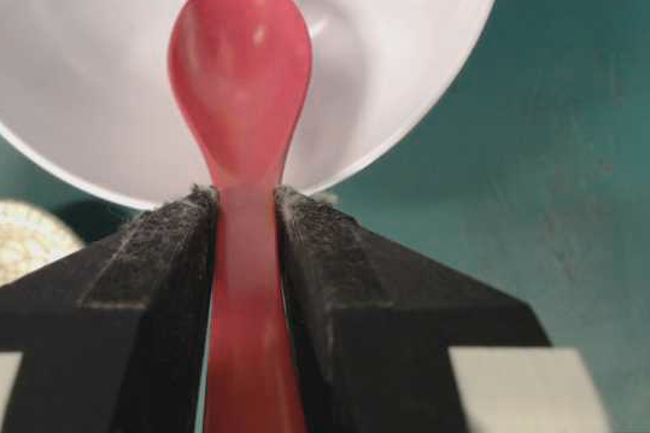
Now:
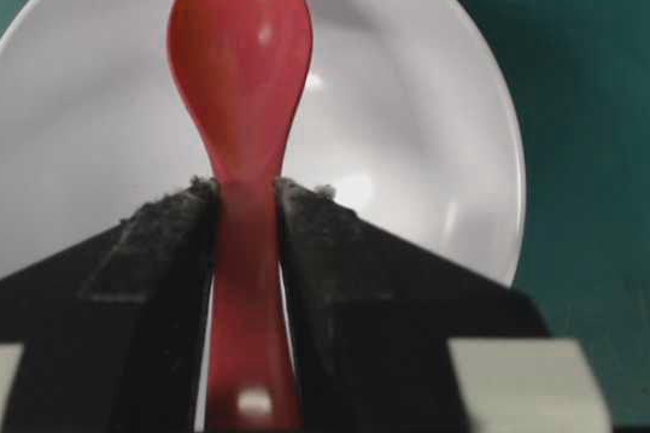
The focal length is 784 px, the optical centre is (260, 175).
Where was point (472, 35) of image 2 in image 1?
out of view
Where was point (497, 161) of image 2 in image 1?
out of view
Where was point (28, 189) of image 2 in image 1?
out of view
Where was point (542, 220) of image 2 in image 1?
out of view
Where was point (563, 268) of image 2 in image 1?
[540, 30]
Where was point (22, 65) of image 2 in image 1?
out of view
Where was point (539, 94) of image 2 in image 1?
out of view
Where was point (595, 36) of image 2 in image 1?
out of view
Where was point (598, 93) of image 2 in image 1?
out of view
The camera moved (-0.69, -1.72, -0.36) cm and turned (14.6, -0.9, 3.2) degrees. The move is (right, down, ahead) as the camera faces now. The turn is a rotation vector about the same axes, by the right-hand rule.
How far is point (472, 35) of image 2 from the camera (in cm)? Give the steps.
In image 1: out of view, so can't triangulate
Estimated depth: about 19.5 cm
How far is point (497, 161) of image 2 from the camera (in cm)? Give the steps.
In image 1: out of view, so can't triangulate
Estimated depth: about 20.1 cm
